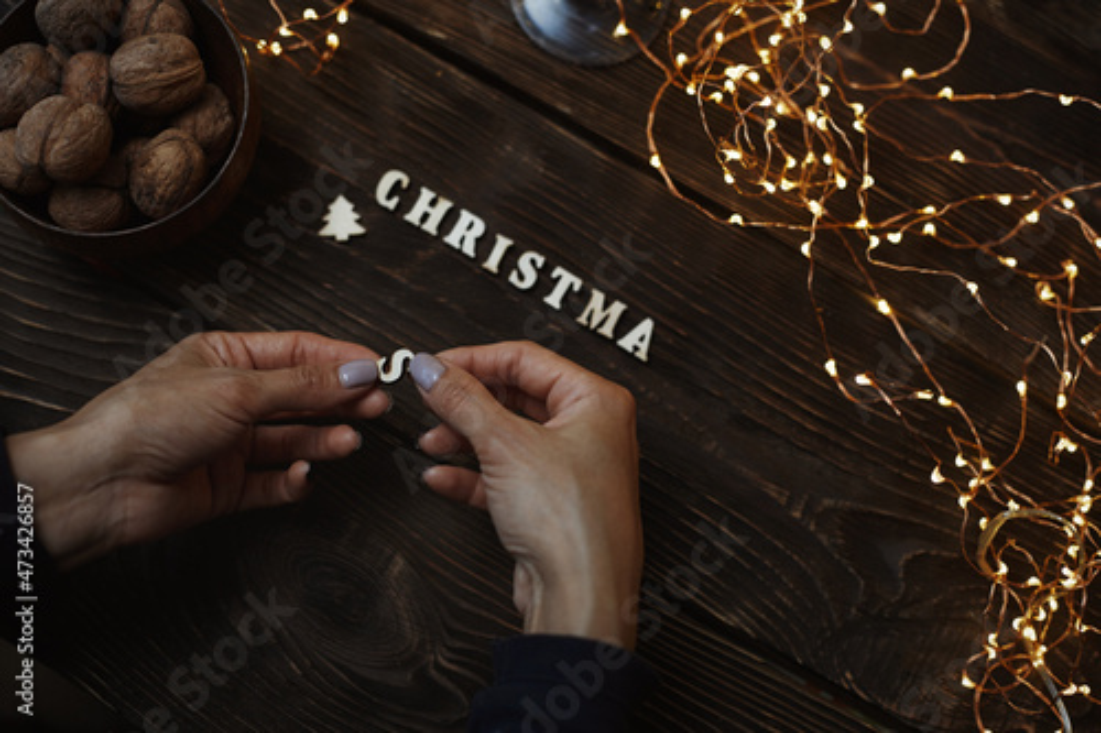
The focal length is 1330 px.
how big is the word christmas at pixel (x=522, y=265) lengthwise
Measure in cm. 16.7 centimeters.
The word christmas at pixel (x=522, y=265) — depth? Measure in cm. 70.5 centimeters.
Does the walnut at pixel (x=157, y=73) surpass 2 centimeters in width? Yes.
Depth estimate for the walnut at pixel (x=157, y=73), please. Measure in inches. 24.9 inches.
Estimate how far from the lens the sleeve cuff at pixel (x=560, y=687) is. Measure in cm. 58.8 centimeters.
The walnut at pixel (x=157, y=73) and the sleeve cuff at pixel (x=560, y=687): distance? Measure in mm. 344 millimeters.
